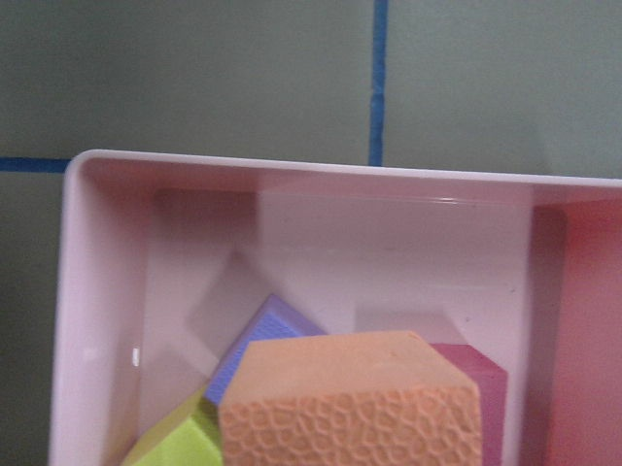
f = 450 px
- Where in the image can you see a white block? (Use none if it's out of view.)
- none
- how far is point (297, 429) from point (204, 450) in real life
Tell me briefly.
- Straight-line distance, point (204, 450) to point (297, 429): 167 millimeters.
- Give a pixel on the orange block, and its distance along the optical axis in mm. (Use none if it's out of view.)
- (351, 402), 127 millimeters
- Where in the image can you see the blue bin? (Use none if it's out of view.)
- none
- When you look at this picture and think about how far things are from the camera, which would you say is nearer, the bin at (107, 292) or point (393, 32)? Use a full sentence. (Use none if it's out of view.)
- Comparing the bin at (107, 292) with point (393, 32), the nearer to the camera is the bin at (107, 292).
